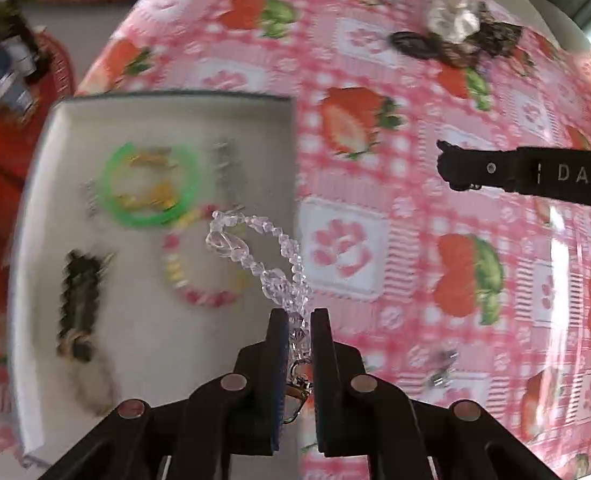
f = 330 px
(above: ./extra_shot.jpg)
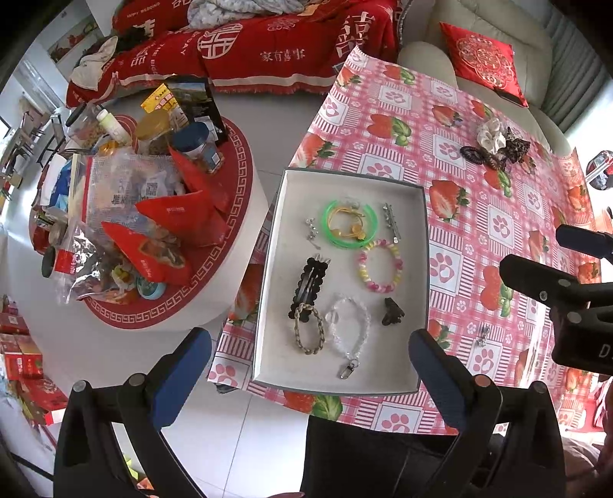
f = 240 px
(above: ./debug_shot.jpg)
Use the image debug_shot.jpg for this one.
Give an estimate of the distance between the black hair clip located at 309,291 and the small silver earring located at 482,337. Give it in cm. 28.6 centimeters
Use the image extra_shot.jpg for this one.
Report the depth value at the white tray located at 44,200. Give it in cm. 21.5 centimeters
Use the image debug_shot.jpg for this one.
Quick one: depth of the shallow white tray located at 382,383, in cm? 27.5 centimeters
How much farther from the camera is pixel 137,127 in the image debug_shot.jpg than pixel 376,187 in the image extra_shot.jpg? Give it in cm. 16.5 centimeters
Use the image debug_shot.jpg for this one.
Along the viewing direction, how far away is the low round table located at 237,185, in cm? 58.3 centimeters
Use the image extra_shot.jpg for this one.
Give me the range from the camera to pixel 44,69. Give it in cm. 45.2 centimeters
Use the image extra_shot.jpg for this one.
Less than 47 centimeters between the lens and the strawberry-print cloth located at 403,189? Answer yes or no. yes
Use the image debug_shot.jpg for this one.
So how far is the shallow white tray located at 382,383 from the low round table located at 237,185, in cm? 55.6 centimeters
